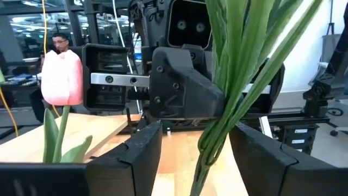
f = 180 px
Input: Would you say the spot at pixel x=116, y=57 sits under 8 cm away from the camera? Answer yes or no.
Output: No.
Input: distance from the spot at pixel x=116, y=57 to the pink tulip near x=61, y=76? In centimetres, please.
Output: 4.5 cm.
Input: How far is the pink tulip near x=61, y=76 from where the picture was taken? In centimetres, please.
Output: 13.7 cm.
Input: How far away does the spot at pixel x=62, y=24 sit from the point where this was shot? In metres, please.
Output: 2.916 m.
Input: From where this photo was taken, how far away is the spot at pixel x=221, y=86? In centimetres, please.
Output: 9.5 cm.
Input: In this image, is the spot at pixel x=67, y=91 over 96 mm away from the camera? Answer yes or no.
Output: Yes.
